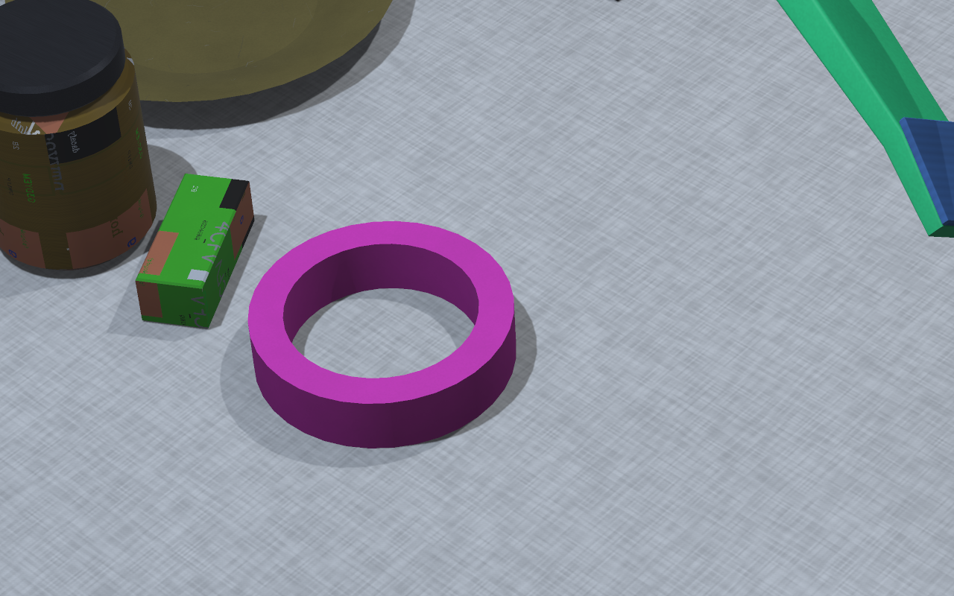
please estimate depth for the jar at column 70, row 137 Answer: The distance between the lens and the jar at column 70, row 137 is 43.1 inches.
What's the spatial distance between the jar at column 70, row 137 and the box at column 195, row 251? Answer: A string stretched from the jar at column 70, row 137 to the box at column 195, row 251 would measure 2.7 inches.
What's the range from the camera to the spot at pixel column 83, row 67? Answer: The estimated depth of the spot at pixel column 83, row 67 from the camera is 42.8 inches.
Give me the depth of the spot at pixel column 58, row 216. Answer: The range from the camera to the spot at pixel column 58, row 216 is 44.1 inches.
